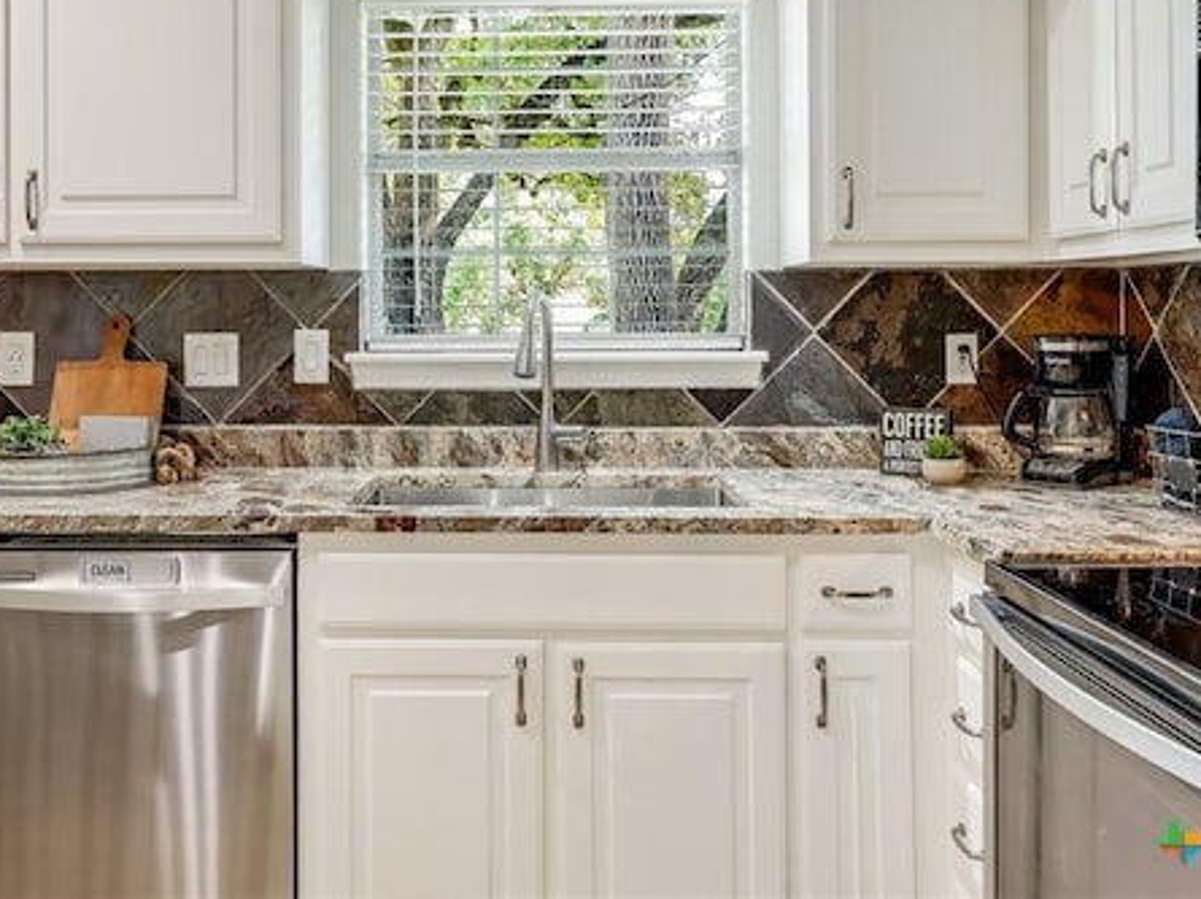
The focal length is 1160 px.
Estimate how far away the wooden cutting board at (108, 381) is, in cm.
257.2
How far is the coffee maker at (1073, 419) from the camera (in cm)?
232.8
